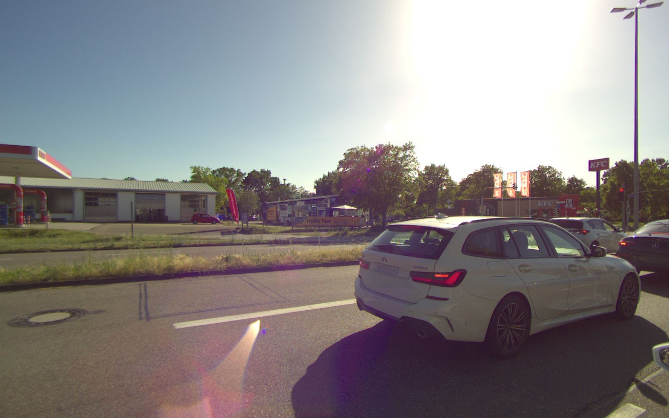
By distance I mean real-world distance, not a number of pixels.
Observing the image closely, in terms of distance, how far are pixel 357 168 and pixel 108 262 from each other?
24317mm

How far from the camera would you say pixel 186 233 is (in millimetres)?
23867

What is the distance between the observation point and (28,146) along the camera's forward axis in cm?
2588

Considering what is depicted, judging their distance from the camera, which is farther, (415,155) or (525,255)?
(415,155)

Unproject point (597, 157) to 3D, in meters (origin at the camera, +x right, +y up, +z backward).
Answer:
(60.13, 11.95, -79.10)

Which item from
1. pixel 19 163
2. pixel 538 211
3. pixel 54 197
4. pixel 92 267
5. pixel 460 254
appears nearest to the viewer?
pixel 460 254

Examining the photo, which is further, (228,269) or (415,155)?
(415,155)

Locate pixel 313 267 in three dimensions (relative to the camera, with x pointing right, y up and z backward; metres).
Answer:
(-0.64, -1.44, -9.19)

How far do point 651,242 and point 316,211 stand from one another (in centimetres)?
3590

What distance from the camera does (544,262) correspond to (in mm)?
4032

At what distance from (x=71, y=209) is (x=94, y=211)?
8.32ft

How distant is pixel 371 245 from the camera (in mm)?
4121

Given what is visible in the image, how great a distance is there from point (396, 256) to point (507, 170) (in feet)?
199

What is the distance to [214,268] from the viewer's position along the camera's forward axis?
8.17 meters

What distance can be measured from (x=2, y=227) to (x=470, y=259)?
102ft

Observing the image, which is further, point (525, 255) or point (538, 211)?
point (538, 211)

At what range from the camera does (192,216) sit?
158ft

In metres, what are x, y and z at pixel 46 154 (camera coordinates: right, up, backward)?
(-24.80, 4.70, -29.29)

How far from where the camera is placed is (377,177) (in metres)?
31.0

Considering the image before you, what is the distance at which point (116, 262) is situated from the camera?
25.3 feet

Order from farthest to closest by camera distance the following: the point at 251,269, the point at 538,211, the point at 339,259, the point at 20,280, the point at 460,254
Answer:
the point at 538,211, the point at 339,259, the point at 251,269, the point at 20,280, the point at 460,254

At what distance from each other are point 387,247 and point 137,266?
20.8 ft

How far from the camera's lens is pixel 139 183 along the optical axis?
174 feet
